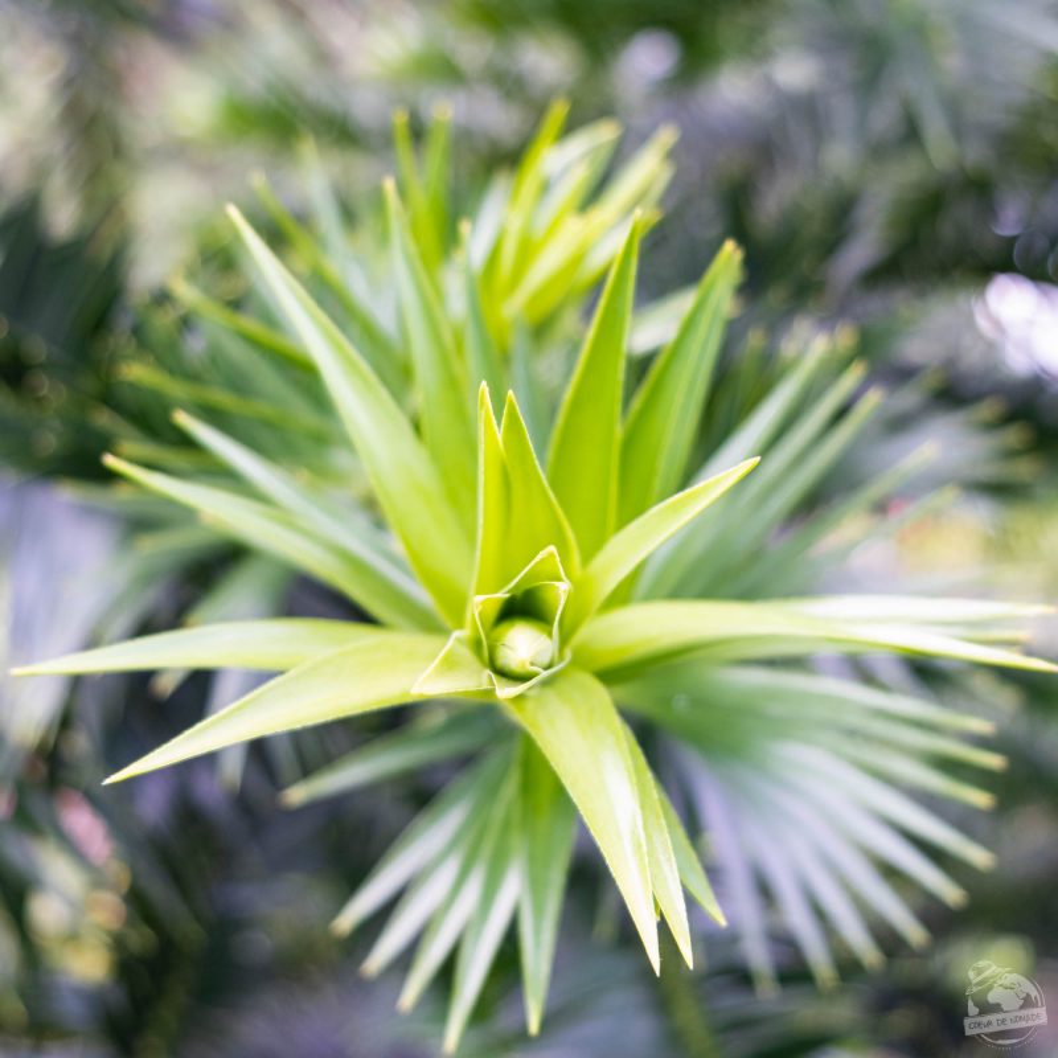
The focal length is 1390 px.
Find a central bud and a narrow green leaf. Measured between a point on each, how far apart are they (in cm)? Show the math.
Central bud: at (521, 648), depth ≈ 14.5 cm
Narrow green leaf: at (378, 443), depth ≈ 15.0 cm
Difference across the image ≈ 2.7 cm
Depth difference = 15.0 − 14.5 = 0.5 cm
Total distance = √(difference across the image² + depth difference²) = √(2.7² + 0.5²) = 2.7 cm
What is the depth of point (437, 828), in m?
0.180
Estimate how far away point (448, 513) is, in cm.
15.3
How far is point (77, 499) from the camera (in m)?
0.221
